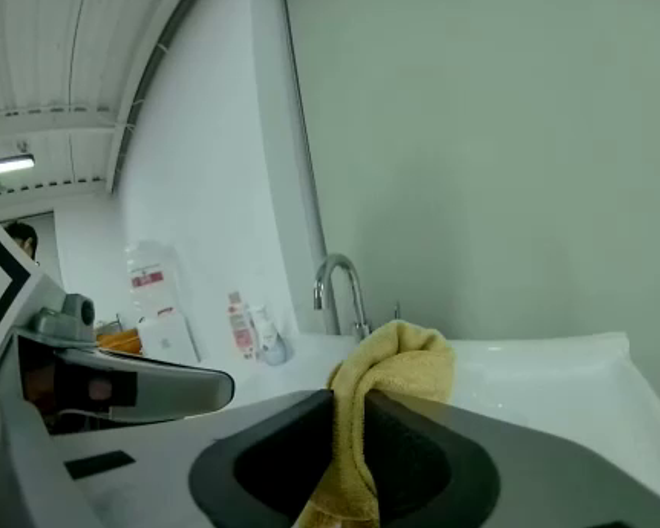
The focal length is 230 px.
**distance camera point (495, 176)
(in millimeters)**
Around 446 millimeters

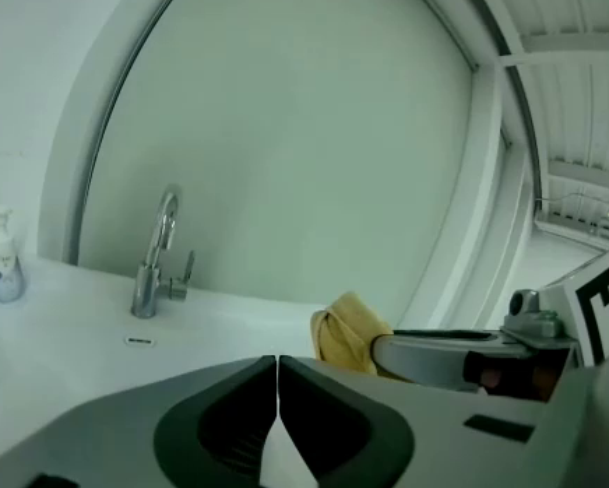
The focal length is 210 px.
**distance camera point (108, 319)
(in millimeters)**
Around 268 millimeters

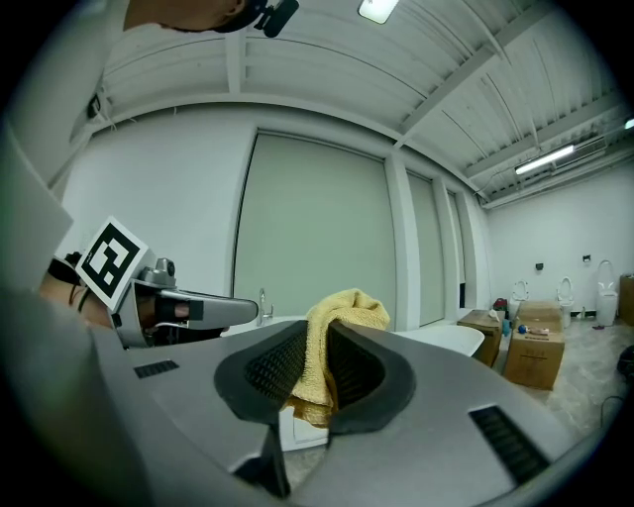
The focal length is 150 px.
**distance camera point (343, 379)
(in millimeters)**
Around 84 millimeters

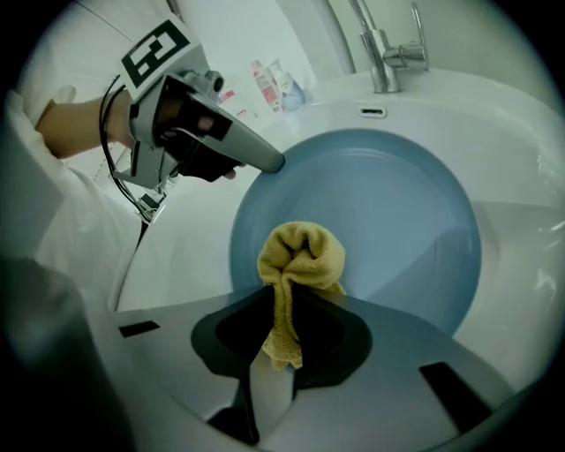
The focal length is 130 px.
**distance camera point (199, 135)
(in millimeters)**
Around 86 millimeters

